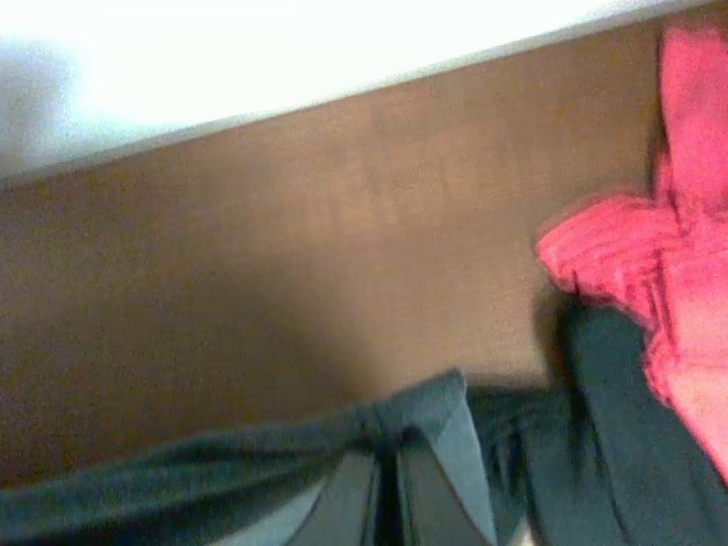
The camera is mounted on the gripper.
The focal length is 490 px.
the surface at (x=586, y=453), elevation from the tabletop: 0.027 m
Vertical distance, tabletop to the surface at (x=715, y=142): 0.018 m
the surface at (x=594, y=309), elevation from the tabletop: 0.031 m
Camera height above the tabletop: 0.431 m
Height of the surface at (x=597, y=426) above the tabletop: 0.031 m
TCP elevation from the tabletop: 0.331 m
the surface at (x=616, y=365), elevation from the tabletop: 0.031 m
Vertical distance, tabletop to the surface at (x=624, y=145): 0.000 m
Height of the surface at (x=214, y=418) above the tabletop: 0.000 m
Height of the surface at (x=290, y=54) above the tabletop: 0.061 m
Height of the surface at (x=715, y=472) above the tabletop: 0.031 m
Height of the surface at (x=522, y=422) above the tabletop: 0.027 m
